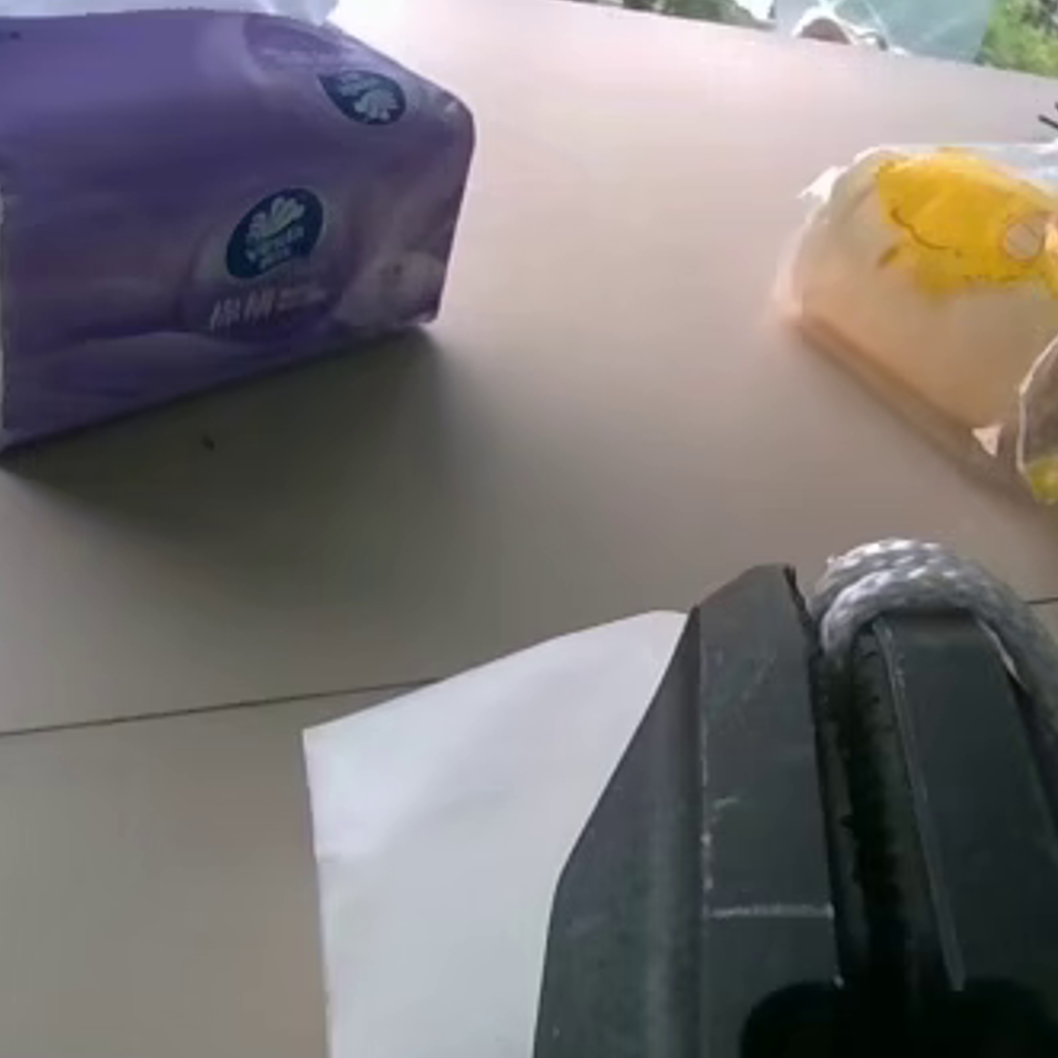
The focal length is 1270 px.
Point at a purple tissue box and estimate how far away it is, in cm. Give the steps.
Location: (164, 202)
Edge pixels: (64, 429), (119, 14)
Span in the image = sqrt((119 - 64)^2 + (429 - 14)^2) = 419 px
Real span: about 8.3 cm
Depth = focal length * real span / span in the image = 1270 * 8.3 / 419 = 25.2 cm
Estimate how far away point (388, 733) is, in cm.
21.9
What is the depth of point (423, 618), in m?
0.250
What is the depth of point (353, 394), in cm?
30.0
